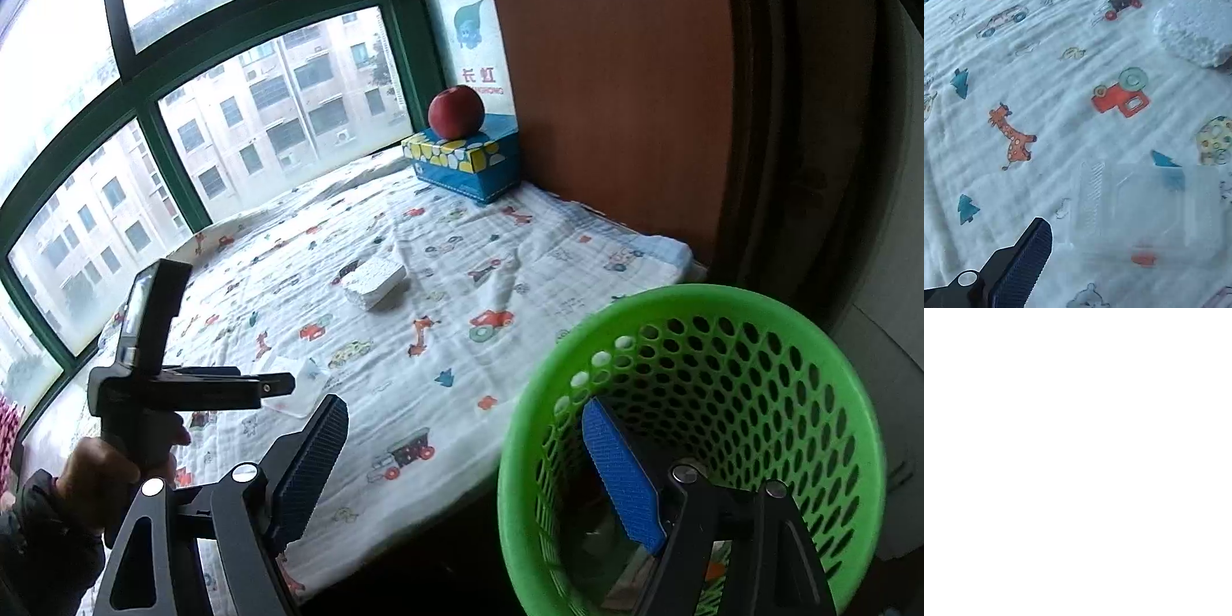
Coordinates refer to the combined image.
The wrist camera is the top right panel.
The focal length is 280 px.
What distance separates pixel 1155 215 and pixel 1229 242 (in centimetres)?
4.6

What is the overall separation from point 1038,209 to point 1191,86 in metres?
0.131

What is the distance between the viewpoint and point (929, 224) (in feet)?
0.542

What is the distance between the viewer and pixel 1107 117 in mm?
180

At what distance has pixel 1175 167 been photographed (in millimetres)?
160

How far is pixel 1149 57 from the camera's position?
0.196 m

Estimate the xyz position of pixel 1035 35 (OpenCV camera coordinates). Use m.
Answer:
(-0.040, -0.097, 0.221)

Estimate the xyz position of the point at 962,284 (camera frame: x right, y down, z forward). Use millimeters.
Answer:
(-39, 40, 78)

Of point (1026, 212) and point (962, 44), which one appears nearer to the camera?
point (1026, 212)

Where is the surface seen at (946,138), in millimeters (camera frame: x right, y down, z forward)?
(-98, -10, 191)

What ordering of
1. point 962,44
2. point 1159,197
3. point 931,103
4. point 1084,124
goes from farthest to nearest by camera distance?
point 962,44 > point 931,103 > point 1084,124 > point 1159,197

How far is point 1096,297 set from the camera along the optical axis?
0.137 m

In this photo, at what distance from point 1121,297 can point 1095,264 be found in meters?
0.023

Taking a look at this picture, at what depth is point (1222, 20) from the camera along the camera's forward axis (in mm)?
175

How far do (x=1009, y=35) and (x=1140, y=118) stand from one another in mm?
139

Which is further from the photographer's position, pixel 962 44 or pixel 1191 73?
pixel 962 44

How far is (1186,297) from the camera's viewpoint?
5.05 inches

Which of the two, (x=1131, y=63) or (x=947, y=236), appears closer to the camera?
(x=947, y=236)

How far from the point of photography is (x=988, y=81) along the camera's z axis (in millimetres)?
207

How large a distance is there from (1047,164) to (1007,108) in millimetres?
54

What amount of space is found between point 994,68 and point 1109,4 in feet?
0.375

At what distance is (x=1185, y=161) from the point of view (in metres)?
0.160

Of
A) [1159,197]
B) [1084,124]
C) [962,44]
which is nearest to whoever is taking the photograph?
[1159,197]
